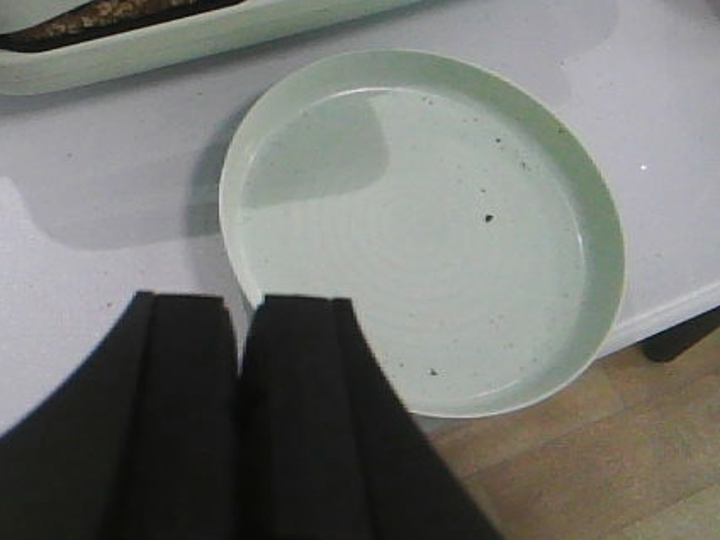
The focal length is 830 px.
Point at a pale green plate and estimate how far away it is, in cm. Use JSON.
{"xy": [399, 182], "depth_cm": 39.5}
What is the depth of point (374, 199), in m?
0.39
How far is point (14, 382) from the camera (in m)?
0.33
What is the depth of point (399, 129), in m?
0.41
